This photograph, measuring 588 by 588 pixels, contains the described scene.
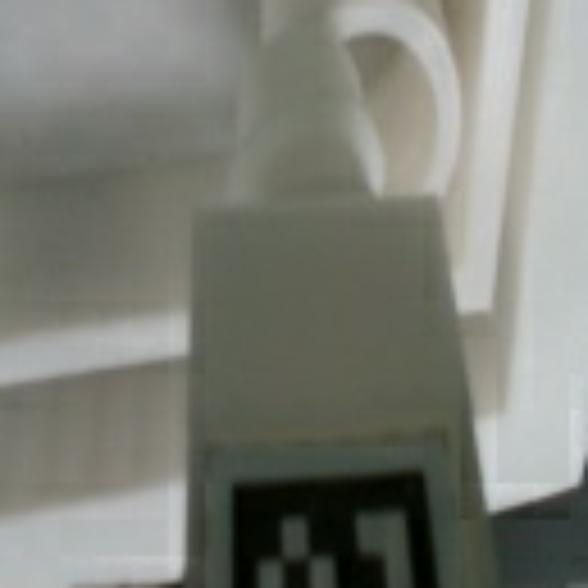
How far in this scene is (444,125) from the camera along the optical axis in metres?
0.121

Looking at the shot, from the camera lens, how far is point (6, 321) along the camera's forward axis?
5.41 inches

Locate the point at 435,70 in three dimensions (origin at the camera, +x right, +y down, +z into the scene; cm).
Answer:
(2.3, -2.1, 11.7)

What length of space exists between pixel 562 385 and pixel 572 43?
1.93 inches

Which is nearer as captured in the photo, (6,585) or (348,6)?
(348,6)

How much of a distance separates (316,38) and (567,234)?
0.192 feet

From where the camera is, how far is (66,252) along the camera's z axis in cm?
14.4

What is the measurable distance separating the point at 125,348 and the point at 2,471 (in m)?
0.044

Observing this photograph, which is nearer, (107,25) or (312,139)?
(312,139)

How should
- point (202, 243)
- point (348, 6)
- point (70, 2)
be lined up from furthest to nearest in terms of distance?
1. point (70, 2)
2. point (348, 6)
3. point (202, 243)

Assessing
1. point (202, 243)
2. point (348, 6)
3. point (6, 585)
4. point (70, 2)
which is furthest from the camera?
point (6, 585)

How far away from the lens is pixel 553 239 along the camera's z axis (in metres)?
0.135

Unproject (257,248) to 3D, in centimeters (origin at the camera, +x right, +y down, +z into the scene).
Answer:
(-0.4, -0.3, 8.1)

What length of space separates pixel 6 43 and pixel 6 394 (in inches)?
2.00

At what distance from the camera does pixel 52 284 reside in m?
0.140

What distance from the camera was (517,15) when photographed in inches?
4.58

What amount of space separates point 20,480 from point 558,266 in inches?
4.56

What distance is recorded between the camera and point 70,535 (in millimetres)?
159

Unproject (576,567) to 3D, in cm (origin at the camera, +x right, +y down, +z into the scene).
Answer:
(8.9, 4.9, 23.2)

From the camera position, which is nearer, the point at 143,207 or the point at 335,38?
the point at 335,38

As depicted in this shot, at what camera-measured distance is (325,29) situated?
0.359 ft

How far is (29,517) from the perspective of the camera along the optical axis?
0.515 feet

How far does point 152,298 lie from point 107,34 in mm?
30
